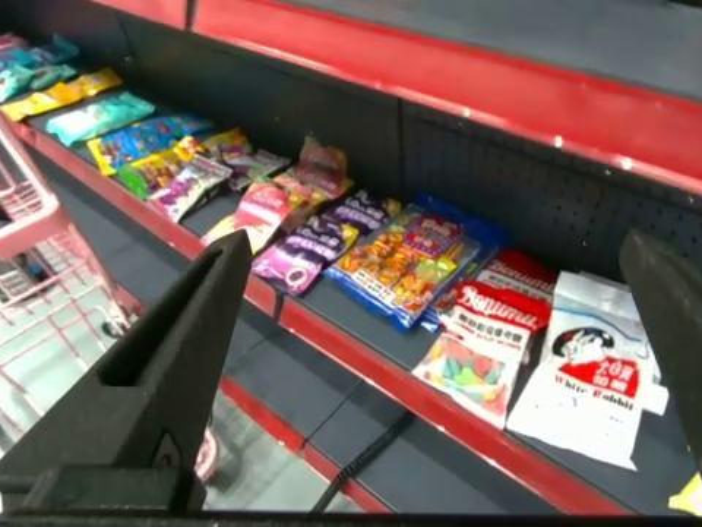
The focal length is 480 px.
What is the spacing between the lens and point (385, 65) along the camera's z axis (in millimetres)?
334

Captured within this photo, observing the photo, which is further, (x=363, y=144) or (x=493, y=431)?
(x=363, y=144)

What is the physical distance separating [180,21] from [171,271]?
3.126 ft

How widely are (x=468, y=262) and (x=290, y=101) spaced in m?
0.477

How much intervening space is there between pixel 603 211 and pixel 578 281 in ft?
0.351

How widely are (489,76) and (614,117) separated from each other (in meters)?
0.079

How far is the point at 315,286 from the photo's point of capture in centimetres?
72.2

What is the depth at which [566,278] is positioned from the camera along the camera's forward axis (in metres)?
0.603

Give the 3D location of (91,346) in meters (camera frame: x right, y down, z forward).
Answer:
(-0.677, 0.219, 1.343)

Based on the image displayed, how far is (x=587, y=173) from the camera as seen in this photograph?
0.606m

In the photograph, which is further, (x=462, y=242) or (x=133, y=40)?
(x=133, y=40)

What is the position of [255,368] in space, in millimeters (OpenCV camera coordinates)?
(-214, 241, 1135)

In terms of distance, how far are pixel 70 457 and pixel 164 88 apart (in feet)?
4.276

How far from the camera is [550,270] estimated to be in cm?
70.7

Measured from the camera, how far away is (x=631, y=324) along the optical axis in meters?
0.565

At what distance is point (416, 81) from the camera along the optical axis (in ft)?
1.056

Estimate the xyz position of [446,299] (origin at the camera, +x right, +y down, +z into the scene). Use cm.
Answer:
(13.6, 5.1, 66.5)

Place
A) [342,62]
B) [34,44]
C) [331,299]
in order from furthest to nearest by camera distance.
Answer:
[34,44] > [331,299] > [342,62]

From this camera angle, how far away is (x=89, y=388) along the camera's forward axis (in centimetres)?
8.3

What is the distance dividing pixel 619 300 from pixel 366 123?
0.487 meters

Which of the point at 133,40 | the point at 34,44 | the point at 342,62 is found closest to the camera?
the point at 342,62

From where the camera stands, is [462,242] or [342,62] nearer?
[342,62]

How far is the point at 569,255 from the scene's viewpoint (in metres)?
0.697
